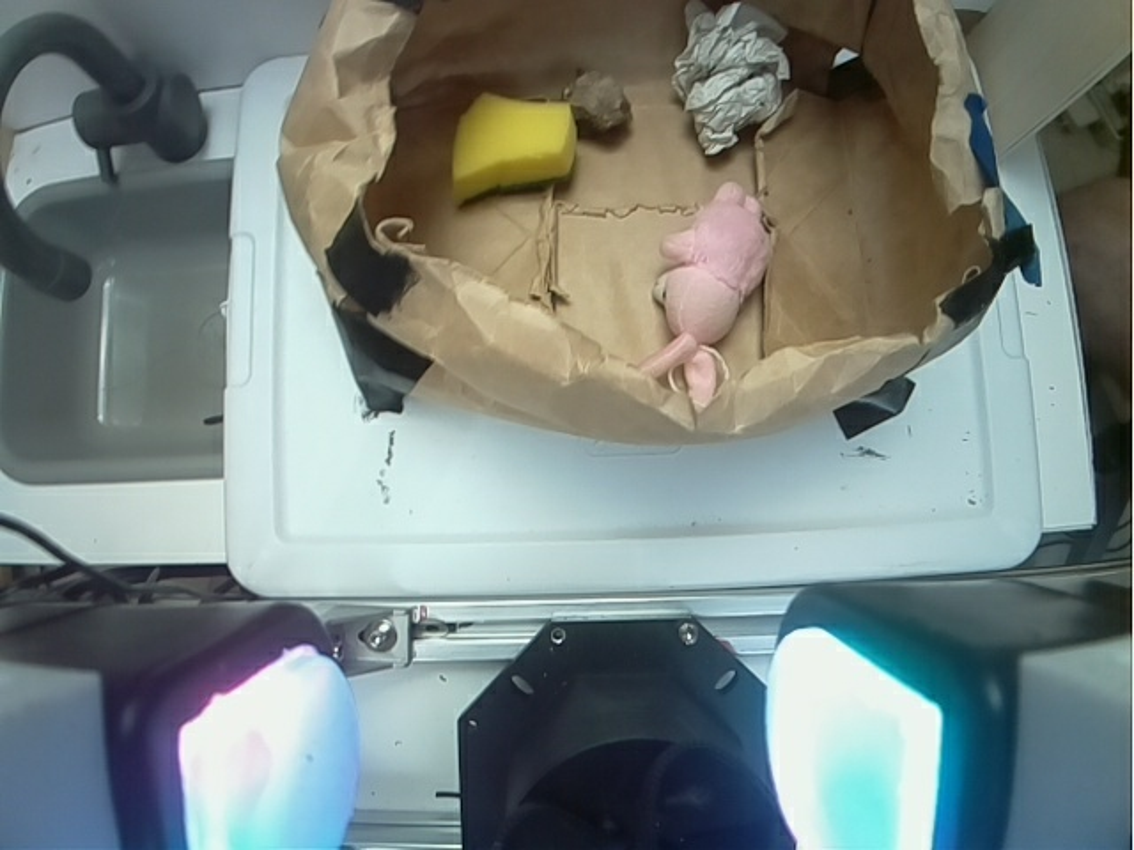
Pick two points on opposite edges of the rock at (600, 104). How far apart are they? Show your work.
Real span ≈ 3.0 cm
Edges: (583, 72), (613, 129)
Apparent span = sqrt((613 - 583)^2 + (129 - 72)^2) = 64 px
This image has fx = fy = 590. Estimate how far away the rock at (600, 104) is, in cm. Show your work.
Depth = focal length * real span / apparent span = 590 * 3.0 / 64 = 27.7 cm
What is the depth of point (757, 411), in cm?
16.3
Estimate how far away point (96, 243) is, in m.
0.363
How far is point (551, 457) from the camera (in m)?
0.286
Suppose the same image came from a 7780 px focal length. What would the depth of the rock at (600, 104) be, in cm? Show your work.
Depth = focal length * real span / apparent span = 7780 * 3.0 / 64 = 364.7 cm
